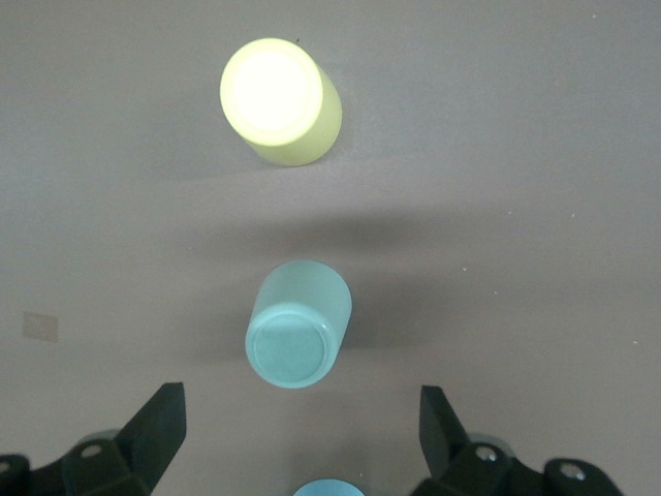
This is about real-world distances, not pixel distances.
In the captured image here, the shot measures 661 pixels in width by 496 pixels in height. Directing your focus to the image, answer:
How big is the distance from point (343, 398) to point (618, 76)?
0.323 m

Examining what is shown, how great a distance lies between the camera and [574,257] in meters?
0.311

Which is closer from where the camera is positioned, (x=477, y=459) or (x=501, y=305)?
(x=477, y=459)

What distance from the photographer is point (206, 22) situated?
0.286 m

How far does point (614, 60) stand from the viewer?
284mm

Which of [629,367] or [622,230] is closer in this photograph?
[622,230]

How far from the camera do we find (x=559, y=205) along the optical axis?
0.995 ft

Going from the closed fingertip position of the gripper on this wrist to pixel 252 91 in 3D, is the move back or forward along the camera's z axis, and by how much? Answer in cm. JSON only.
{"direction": "forward", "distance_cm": 5.1}

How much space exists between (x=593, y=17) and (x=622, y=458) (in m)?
0.356

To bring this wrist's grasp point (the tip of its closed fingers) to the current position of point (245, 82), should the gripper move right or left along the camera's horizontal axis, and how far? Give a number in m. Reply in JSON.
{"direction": "left", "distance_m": 0.036}

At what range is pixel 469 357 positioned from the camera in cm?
32.8

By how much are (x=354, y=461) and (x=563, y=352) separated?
0.200m

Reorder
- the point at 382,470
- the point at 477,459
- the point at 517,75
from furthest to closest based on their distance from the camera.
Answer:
1. the point at 382,470
2. the point at 517,75
3. the point at 477,459

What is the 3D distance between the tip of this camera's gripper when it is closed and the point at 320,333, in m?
0.075

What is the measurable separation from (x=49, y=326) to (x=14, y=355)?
43 millimetres

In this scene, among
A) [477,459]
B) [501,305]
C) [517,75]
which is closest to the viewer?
[477,459]

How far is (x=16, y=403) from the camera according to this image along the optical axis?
1.140 ft

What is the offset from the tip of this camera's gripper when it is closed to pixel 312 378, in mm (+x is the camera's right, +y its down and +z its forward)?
(-2, 20, 82)

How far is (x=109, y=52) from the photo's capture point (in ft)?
0.955

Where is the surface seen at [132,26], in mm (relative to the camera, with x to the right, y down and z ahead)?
(-146, -162, 287)

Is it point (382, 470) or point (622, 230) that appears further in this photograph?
point (382, 470)

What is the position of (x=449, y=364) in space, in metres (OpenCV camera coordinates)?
(0.097, 0.095, 0.330)

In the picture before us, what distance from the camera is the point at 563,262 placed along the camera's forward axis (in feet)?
1.022

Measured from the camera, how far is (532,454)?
344 mm

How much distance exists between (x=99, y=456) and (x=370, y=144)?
0.828ft

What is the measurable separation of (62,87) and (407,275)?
0.979ft

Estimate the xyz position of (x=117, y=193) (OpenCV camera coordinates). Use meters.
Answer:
(-0.169, -0.044, 0.311)
